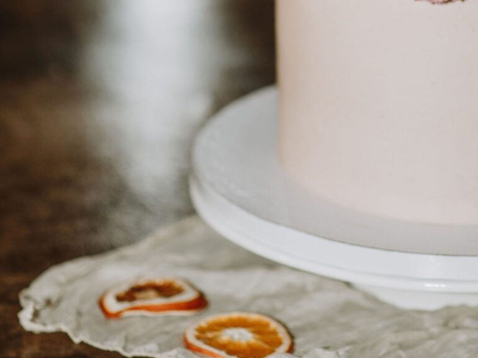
The distance separating the white round plate located at (457, 251) and the bottom tier of cake located at (445, 82) is roughly 0.09m.
The white round plate appears at a camera distance of 1.20m.
